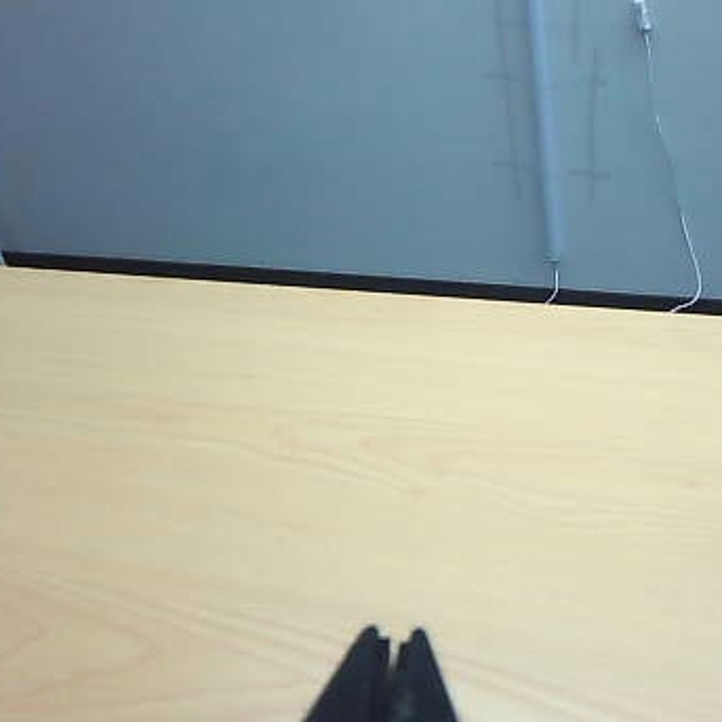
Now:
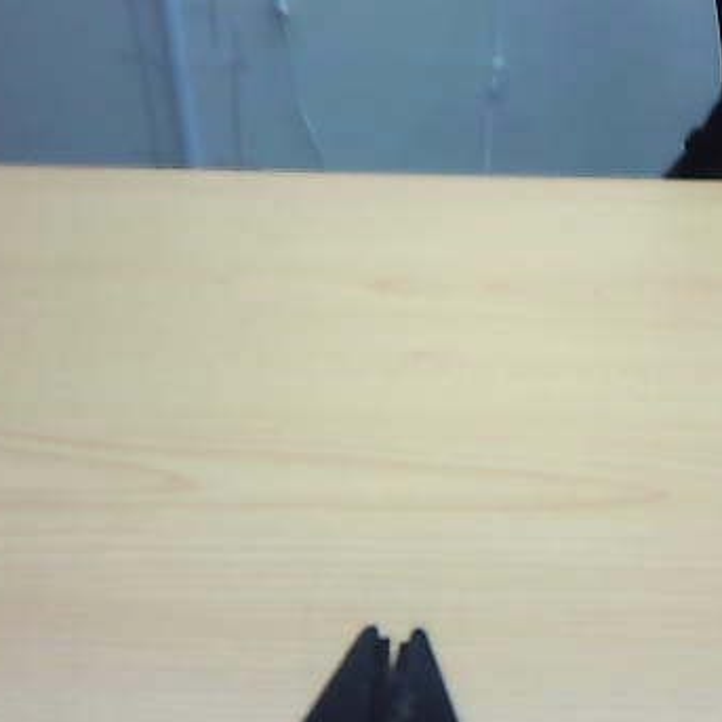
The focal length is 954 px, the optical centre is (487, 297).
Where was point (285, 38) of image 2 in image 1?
[645, 53]
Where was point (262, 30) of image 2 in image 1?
[623, 45]
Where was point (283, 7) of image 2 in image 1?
[646, 23]
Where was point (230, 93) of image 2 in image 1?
[588, 107]
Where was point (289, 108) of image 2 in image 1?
[645, 121]
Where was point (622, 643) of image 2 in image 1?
out of view
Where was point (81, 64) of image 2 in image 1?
[452, 83]
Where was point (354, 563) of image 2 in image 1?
out of view
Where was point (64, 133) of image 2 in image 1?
[434, 146]
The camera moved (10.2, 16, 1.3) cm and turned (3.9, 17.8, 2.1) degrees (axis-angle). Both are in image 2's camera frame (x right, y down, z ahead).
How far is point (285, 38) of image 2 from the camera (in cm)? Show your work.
Same point in image 1: (645, 53)
Lens distortion: small
Without the rotation = (645, 53) rotated by (-3.9, -17.8, -2.1) degrees = (338, 122)
Shift in y = 122 - 38 = 84 px
Pixels from centre = 122 - 297 = -175 px
Depth = (focal length * move down - pixels from centre * move ahead) / shift = (954 * 16 - (-175) * 1.3) / 84 = (15264 - (-227.5)) / 84 = 15491.5 / 84 = 184.4 cm
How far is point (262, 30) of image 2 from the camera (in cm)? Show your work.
Same point in image 1: (623, 45)
Lens distortion: small
Without the rotation = (623, 45) rotated by (-3.9, -17.8, -2.1) degrees = (316, 113)
Shift in y = 113 - 30 = 83 px
Pixels from centre = 113 - 297 = -184 px
Depth = (focal length * move down - pixels from centre * move ahead) / shift = (954 * 16 - (-184) * 1.3) / 83 = (15264 - (-239.2)) / 83 = 15503.2 / 83 = 186.8 cm
